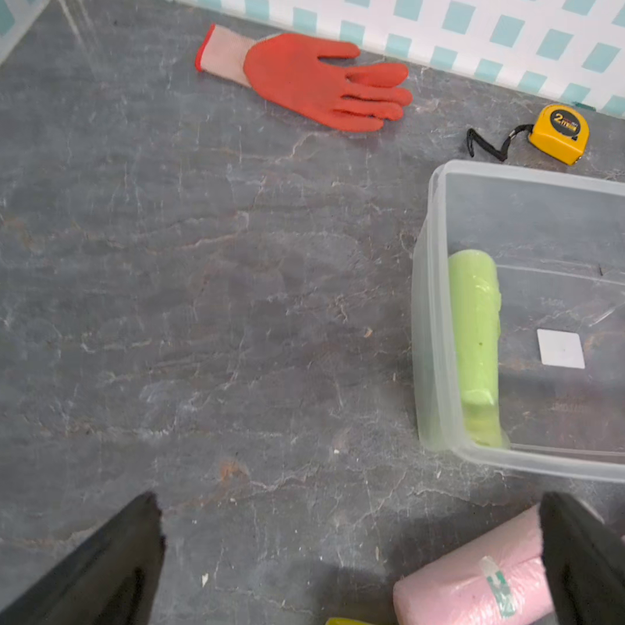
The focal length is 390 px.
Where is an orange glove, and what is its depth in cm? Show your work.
Pixel: (346, 97)
Opposite edges: (209, 31), (402, 110)
Apparent span = √((402 - 209)² + (110 - 31)²) = 209 px
True span ≈ 22.3 cm
Depth = focal length × true span / apparent span = 390 × 22.3 / 209 = 41.6 cm
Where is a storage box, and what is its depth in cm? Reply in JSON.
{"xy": [586, 242], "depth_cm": 36.2}
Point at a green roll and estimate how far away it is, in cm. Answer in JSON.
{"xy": [474, 284], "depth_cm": 29.7}
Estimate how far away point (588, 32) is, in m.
0.46
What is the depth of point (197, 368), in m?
0.29
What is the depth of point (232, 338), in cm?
30.5
